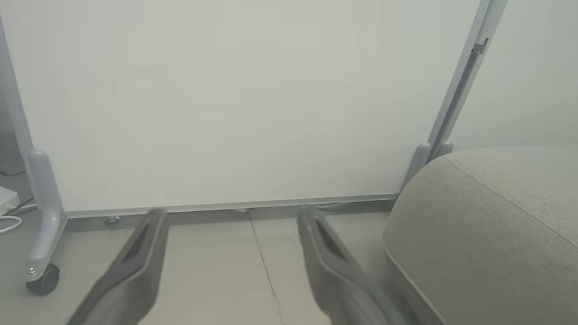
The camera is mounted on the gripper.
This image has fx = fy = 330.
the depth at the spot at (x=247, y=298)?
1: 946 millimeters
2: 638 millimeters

2

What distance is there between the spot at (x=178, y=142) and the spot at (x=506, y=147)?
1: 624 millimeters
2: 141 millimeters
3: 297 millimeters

1

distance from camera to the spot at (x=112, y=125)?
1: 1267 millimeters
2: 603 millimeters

2

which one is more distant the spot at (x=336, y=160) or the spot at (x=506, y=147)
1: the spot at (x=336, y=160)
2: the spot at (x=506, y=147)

1

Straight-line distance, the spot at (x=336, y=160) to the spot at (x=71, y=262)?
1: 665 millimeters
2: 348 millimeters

1

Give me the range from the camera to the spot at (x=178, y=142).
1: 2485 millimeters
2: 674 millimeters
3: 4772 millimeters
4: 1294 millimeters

2

